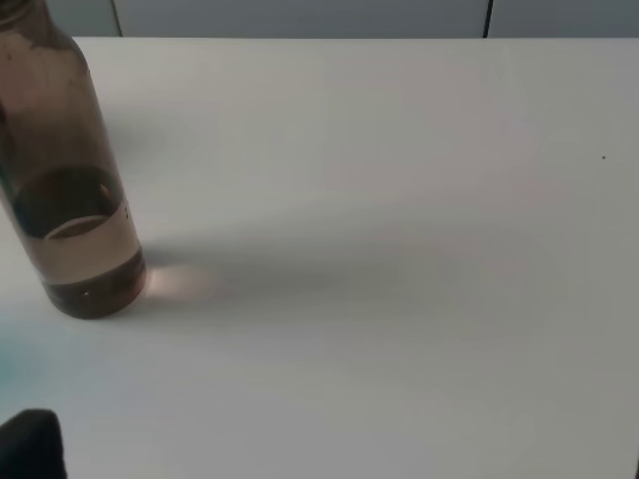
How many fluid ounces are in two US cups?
16 fluid ounces
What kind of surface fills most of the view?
A smooth, plain white tabletop
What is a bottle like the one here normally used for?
Holding drinks such as water
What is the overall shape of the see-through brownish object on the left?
Roughly cylindrical, narrowing toward the top
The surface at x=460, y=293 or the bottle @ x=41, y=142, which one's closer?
bottle @ x=41, y=142
